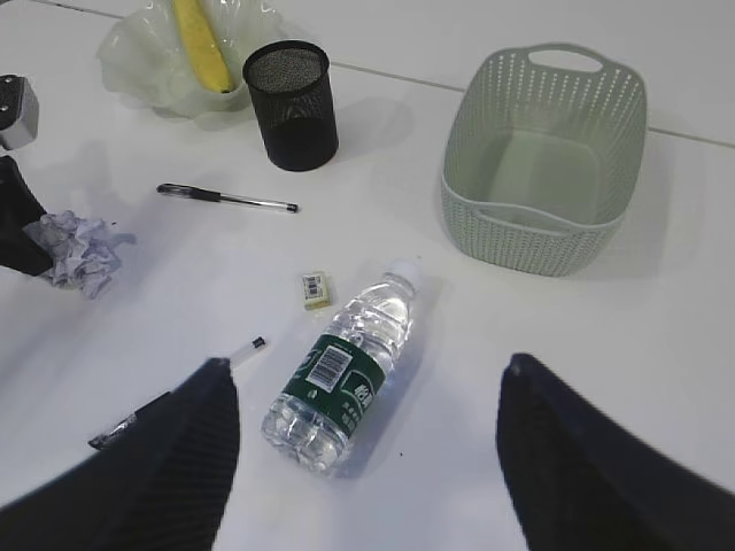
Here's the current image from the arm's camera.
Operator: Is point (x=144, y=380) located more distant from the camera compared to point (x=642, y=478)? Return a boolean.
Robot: true
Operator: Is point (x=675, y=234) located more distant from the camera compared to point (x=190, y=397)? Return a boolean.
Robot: true
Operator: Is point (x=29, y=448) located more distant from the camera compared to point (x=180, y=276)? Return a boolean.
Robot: false
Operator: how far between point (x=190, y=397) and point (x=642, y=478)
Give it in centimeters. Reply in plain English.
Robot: The vector from point (x=190, y=397) to point (x=642, y=478) has a length of 7.0cm.
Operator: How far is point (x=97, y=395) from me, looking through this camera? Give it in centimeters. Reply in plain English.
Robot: Looking through the camera, point (x=97, y=395) is about 46.9cm away.
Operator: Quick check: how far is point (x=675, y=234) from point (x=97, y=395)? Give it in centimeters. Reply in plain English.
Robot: Straight-line distance, point (x=675, y=234) to point (x=97, y=395): 52.5cm.
